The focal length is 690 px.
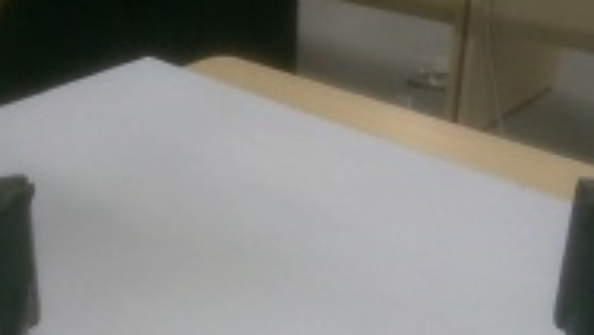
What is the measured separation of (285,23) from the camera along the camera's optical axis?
1.568m

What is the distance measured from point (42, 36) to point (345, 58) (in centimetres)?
145.8

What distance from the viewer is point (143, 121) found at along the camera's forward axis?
0.549 m

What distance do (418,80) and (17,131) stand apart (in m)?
1.908

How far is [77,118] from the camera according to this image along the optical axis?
0.553 m

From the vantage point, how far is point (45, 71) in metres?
1.294

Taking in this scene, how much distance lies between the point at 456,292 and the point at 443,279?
11 millimetres

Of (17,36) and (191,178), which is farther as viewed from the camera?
(17,36)

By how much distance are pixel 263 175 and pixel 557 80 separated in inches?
80.87

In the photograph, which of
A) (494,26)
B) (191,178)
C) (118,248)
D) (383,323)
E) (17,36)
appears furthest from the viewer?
(494,26)

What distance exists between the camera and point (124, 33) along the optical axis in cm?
149.4

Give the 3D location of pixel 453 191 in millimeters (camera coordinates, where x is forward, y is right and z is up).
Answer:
(457, 100, -15)

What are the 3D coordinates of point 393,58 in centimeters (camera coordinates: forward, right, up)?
(253.6, 34.2, 39.6)

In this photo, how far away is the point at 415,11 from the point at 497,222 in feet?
5.140

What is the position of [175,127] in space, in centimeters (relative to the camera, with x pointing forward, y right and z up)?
(53.8, -9.7, 3.1)

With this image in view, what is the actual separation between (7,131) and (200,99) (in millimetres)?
161

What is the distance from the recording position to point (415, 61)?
2.492 metres

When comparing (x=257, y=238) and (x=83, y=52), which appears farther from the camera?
(x=83, y=52)

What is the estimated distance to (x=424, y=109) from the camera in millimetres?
2112

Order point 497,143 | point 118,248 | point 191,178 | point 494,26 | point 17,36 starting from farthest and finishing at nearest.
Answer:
point 494,26 → point 17,36 → point 497,143 → point 191,178 → point 118,248

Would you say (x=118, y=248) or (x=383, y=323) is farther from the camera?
(x=118, y=248)

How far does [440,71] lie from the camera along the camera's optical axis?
2385 millimetres

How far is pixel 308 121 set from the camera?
0.550 meters
